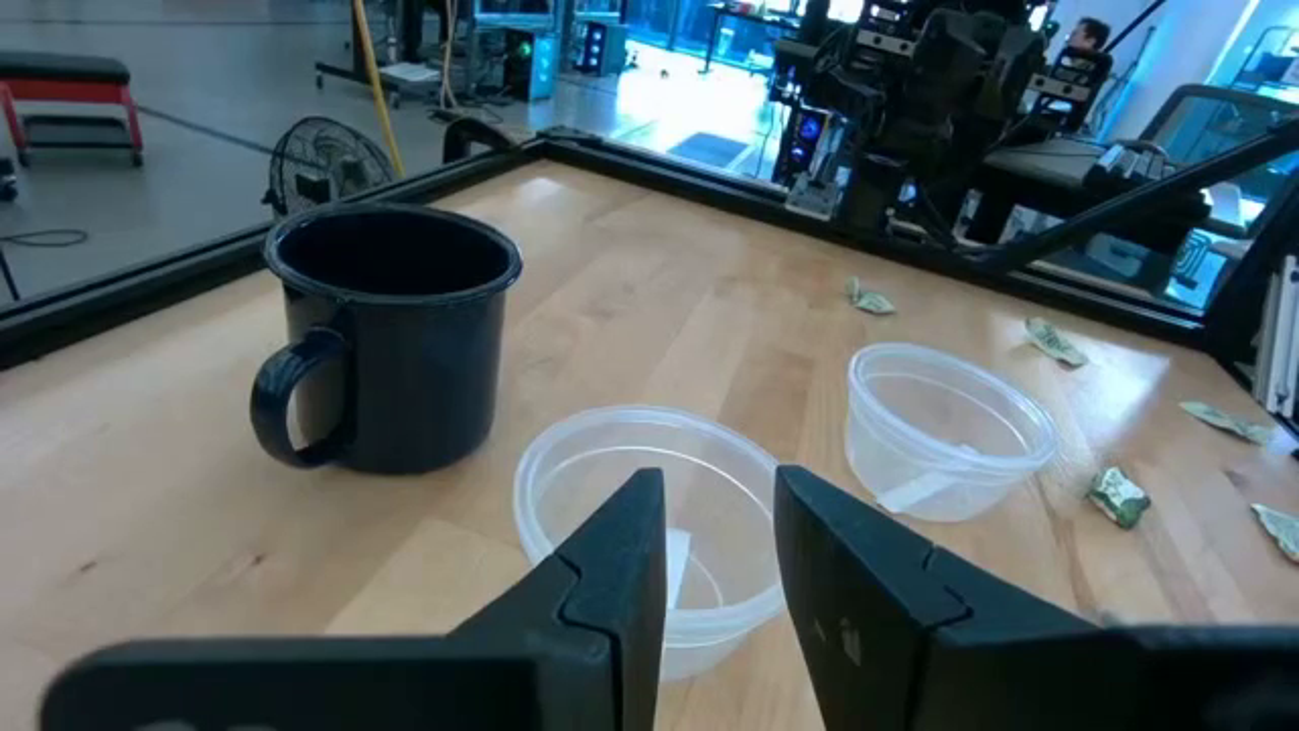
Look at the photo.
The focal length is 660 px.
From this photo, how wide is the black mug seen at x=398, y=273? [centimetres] 8.3 centimetres
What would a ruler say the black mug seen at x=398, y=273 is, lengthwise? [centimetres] 12.7 centimetres
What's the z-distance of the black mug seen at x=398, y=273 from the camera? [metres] 0.326 metres
